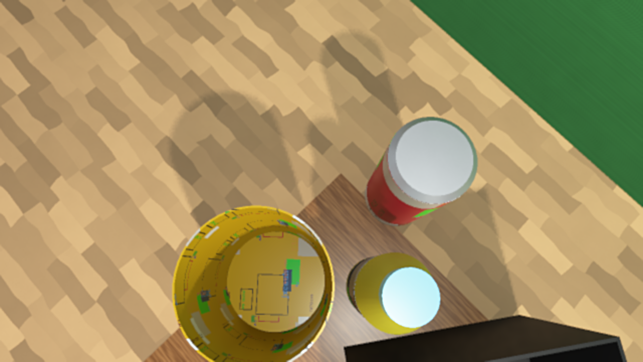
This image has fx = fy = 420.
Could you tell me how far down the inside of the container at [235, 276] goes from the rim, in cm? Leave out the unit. 12.5
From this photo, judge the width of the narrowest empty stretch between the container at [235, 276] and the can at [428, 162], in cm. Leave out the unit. 5.4
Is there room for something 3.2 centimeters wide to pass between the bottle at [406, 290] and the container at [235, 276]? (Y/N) N
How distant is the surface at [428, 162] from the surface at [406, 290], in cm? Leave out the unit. 7.4
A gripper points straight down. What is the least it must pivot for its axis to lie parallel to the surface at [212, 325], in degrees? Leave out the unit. 1
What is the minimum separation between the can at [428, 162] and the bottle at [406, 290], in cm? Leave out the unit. 2.8
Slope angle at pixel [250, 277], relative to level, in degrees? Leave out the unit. 0
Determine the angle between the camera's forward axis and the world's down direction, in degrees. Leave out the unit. 12
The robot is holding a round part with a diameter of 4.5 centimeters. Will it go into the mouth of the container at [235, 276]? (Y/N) Y
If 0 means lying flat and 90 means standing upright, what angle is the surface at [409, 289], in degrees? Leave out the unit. 0
